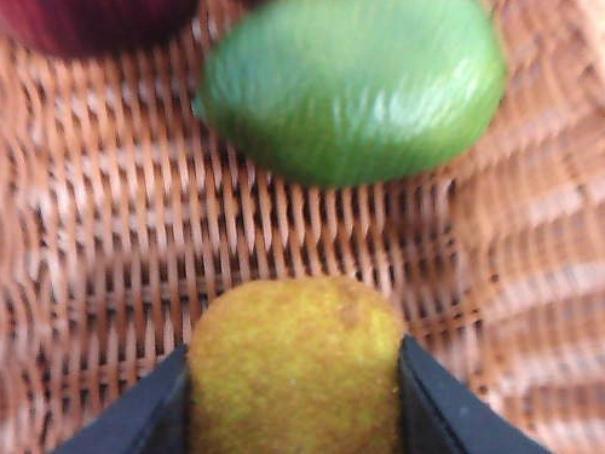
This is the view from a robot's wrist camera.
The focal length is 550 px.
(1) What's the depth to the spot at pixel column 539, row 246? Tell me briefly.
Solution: Maybe 15.2 centimeters.
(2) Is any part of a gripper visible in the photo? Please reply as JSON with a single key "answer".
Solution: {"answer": "yes"}
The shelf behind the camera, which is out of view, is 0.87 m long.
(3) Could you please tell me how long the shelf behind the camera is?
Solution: 0.87 m
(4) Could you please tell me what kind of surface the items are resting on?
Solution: The items are resting on a brown woven wicker surface.
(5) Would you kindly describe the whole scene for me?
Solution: The view looks down on brown woven wicker holding a shiny green, fruit-like object, with something dark red partly visible at the top left. At the bottom, a yellowish-brown rounded object sits between the dark fingers of a gripper. The picture is somewhat blurry.
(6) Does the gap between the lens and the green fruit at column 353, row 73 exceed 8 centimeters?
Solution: yes
